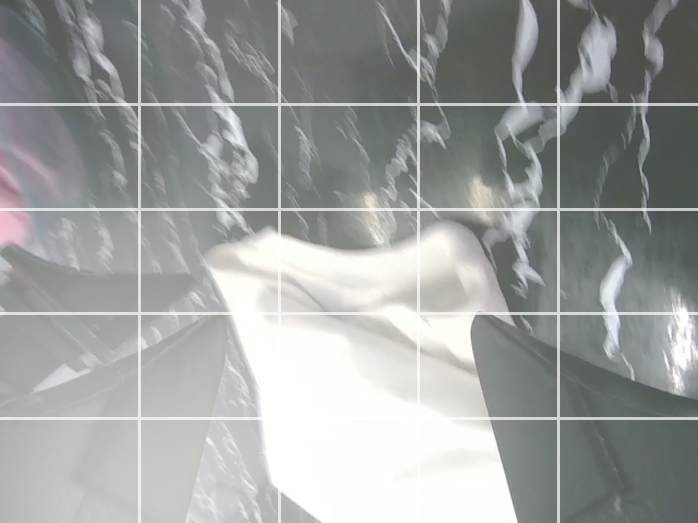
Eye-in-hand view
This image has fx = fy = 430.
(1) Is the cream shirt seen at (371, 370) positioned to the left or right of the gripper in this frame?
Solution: right
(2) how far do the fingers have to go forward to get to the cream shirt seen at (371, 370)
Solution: 3.4 cm
